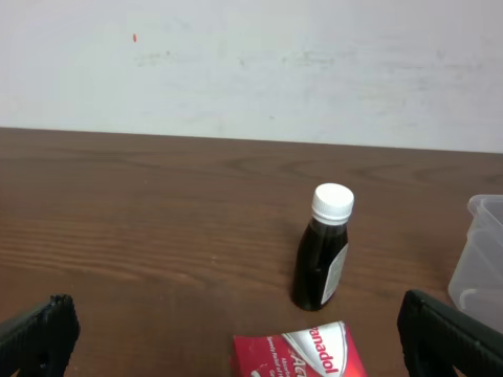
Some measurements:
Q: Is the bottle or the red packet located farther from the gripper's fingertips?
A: the bottle
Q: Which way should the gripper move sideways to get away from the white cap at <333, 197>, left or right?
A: left
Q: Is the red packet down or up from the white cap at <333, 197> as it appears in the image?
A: down
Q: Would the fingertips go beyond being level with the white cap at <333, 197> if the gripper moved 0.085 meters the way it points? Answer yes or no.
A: no
